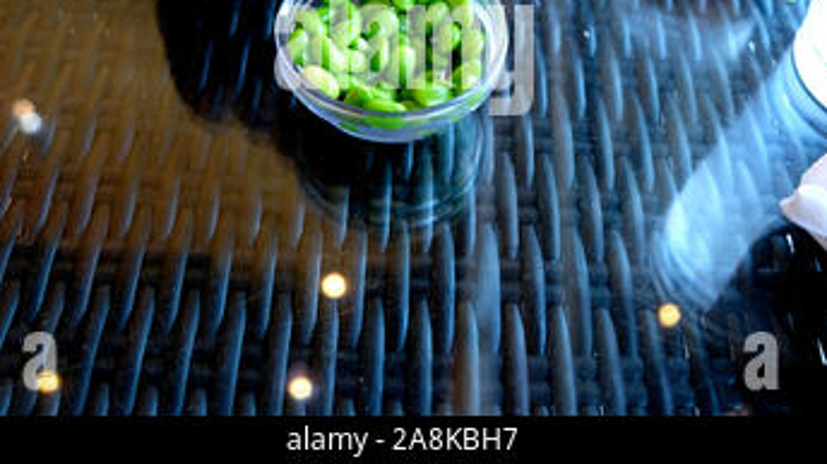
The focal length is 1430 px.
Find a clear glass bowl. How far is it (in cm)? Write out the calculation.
Pixel: (383, 119)
Opposite edges: (277, 68), (506, 39)
Span in pixels = √((506 - 277)² + (68 - 39)²) = 231 px
Actual span ≈ 9.4 cm
Distance from the camera = focal length × actual span / span in pixels = 1430 × 9.4 / 231 = 58.2 cm
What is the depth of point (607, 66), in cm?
63.6
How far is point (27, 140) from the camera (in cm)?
59.1
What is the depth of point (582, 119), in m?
0.614
